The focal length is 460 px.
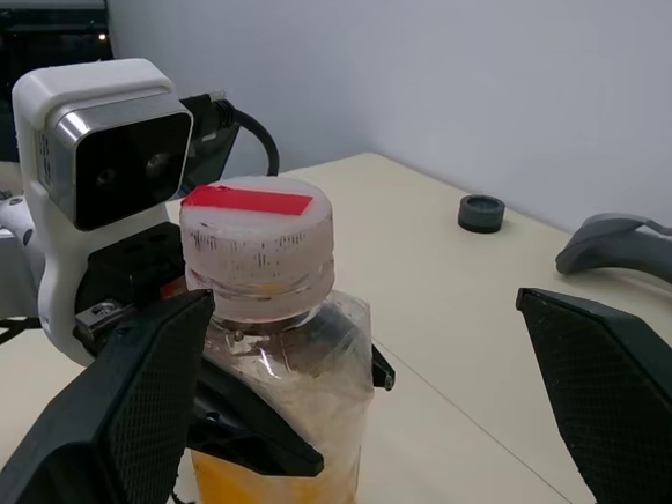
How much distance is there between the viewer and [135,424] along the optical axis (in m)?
0.06

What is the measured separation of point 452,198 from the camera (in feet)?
2.41

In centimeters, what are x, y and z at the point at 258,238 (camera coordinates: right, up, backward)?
(-1.8, 0.3, -10.3)

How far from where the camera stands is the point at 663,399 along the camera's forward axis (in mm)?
62

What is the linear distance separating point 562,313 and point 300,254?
5.6cm

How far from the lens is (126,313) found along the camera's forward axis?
0.480ft

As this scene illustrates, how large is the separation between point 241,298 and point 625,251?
1.762 feet

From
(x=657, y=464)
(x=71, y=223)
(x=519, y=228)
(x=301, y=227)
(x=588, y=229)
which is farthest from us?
(x=519, y=228)

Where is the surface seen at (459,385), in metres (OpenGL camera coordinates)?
(0.107, -0.116, -0.396)

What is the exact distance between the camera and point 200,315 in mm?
90

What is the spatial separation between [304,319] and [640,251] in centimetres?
52.4

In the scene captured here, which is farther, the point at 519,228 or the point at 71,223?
the point at 519,228

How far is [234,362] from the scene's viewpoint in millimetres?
118

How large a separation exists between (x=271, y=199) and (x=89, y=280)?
0.267ft

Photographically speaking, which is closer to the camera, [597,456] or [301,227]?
[597,456]

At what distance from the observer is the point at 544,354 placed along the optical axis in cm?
9.5

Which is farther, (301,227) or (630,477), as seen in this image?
(301,227)

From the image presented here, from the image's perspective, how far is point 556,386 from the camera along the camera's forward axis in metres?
0.09

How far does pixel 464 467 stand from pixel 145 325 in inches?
12.43

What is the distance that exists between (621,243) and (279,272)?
0.53 m

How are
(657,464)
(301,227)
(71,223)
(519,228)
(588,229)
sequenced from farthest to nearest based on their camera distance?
(519,228) → (588,229) → (71,223) → (301,227) → (657,464)

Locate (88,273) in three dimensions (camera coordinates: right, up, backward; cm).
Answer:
(-8.6, -0.7, -15.5)

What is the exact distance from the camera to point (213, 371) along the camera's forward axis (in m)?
0.12
